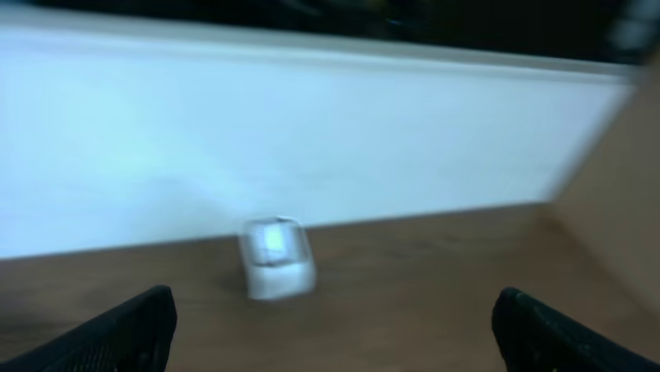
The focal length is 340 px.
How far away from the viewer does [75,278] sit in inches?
21.59

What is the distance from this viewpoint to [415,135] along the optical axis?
0.635m

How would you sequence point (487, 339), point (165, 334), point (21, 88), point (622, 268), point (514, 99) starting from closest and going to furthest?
1. point (165, 334)
2. point (21, 88)
3. point (487, 339)
4. point (514, 99)
5. point (622, 268)

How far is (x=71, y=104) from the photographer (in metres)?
0.421

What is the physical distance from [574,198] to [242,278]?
2.812ft

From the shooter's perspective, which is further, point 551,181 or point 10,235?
point 551,181

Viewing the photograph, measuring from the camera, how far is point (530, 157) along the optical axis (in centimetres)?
79.6

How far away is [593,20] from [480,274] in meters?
0.537

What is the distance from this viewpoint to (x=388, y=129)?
60.5 centimetres

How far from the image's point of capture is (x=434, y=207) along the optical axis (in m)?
0.806

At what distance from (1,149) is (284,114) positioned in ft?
1.220

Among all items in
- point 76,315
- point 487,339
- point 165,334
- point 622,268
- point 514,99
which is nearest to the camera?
point 165,334

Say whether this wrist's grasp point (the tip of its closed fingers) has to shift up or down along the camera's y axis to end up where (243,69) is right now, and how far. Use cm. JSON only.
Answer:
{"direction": "up", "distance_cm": 19.4}

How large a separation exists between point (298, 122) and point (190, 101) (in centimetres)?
16.2

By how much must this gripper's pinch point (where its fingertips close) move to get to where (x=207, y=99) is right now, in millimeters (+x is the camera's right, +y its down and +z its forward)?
(-174, -156, 374)

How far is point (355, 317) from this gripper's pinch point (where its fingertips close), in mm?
534

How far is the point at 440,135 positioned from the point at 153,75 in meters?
0.500

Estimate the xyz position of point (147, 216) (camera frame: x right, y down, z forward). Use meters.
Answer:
(-0.315, 0.050, 0.569)

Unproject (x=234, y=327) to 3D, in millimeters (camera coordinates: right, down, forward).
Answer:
(-158, 226, 539)

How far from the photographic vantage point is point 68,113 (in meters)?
0.426

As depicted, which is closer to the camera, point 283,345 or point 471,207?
point 283,345

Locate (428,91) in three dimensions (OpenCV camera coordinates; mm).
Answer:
(166, -165, 578)

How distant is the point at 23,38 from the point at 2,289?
393 mm

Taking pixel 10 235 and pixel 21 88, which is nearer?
pixel 21 88

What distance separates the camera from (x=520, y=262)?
2.517 feet

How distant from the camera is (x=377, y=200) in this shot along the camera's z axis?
2.380ft

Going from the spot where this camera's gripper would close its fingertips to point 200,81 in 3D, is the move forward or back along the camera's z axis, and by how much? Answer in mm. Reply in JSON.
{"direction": "forward", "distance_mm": 355}
